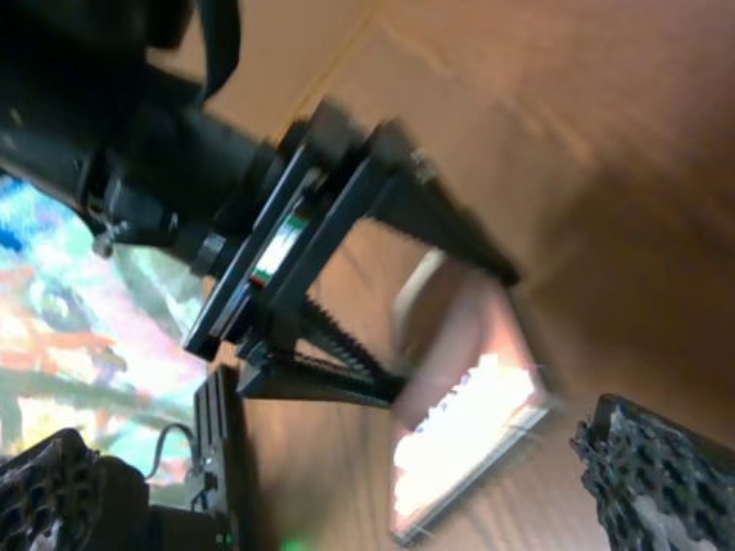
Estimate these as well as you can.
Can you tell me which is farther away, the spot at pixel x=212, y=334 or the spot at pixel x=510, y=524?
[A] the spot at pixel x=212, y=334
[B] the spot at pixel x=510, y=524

B

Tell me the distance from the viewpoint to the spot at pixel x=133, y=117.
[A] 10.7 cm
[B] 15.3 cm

B

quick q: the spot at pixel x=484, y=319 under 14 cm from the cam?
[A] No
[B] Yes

A

